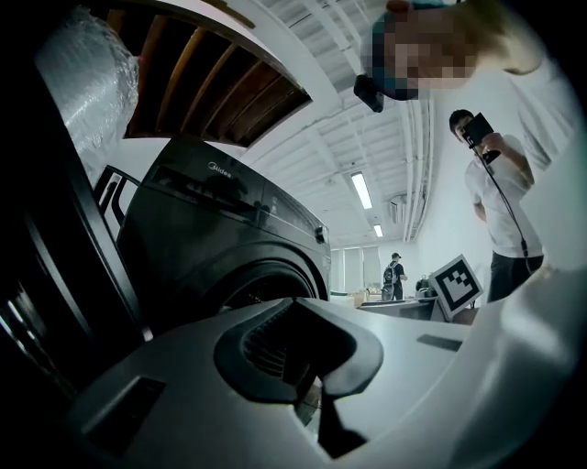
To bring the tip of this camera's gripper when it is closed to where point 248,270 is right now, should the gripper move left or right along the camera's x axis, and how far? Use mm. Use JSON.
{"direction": "left", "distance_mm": 88}

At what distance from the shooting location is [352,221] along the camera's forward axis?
4.308 metres

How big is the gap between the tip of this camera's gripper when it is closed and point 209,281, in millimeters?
151

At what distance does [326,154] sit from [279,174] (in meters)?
1.108

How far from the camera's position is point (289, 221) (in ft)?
1.147

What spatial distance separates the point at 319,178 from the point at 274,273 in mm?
2723

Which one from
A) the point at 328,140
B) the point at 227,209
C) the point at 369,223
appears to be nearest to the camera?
the point at 227,209

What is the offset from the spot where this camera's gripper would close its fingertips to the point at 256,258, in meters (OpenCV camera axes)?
(-0.077, 0.000, 0.152)

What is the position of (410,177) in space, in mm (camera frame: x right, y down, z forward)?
(1955, -896, 1786)

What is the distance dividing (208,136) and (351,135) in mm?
1987

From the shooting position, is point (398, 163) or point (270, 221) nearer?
point (270, 221)

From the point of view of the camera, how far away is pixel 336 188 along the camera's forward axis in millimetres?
2889

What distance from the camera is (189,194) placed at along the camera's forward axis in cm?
18.1

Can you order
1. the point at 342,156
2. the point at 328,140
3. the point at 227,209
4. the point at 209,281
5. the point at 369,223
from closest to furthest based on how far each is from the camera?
the point at 209,281 < the point at 227,209 < the point at 328,140 < the point at 342,156 < the point at 369,223

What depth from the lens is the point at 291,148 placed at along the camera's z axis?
2.077m

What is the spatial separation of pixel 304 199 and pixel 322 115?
7.250 feet

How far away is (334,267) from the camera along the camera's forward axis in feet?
18.086

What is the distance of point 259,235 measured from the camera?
0.265m

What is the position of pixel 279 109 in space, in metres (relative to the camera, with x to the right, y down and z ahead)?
(-0.155, -1.540, 1.408)

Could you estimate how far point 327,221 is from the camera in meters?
4.462

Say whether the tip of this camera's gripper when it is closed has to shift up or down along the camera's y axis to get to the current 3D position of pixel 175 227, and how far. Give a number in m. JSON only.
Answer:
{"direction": "up", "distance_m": 0.059}

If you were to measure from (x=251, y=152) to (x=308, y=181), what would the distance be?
133.9cm

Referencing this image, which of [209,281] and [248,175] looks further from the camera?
[248,175]

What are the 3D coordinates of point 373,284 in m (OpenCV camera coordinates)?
(3.165, 2.051, 4.707)

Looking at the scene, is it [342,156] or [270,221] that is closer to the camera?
[270,221]

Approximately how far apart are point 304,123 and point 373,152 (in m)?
1.278

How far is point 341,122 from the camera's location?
154.2 centimetres
